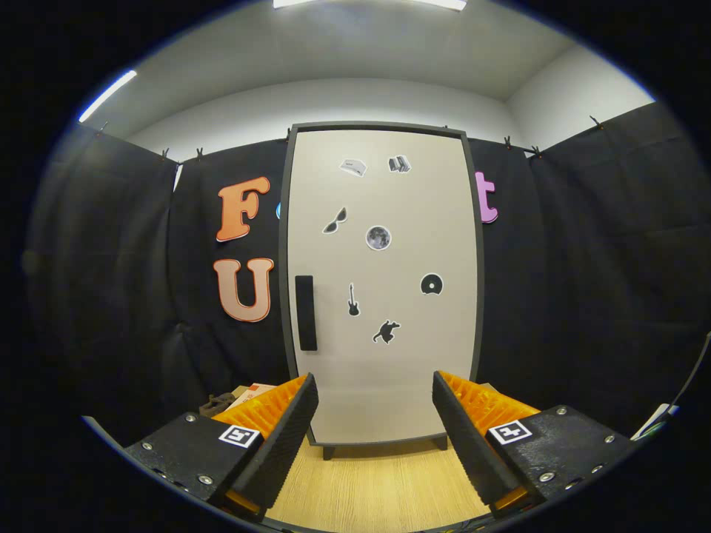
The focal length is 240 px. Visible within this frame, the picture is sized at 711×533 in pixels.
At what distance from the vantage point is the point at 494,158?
1004 millimetres

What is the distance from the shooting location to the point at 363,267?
405 mm

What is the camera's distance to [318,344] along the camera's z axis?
1.315 feet

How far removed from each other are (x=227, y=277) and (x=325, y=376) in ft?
2.501

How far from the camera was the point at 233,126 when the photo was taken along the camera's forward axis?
101.8 cm

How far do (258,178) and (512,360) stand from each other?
1578 millimetres

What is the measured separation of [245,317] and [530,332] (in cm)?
136.2

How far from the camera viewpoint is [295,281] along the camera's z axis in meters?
0.381

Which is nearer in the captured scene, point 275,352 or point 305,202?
point 305,202

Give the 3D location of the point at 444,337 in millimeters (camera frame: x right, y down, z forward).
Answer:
(162, 149, 404)

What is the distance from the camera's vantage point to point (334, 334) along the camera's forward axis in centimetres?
40.3

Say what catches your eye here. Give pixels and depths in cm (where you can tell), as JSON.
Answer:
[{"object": "shoe cabinet", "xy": [380, 297], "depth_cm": 40.5}, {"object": "light wooden floor", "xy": [373, 488]}, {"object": "black vertical handle", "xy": [306, 312], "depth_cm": 38.0}]

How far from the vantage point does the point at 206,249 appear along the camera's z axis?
3.142ft

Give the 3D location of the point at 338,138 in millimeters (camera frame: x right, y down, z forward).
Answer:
(-37, -285, 408)

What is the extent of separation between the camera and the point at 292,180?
1.330 ft

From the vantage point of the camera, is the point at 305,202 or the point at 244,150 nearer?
the point at 305,202

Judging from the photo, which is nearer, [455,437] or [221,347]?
[455,437]

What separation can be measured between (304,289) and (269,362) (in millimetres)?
780
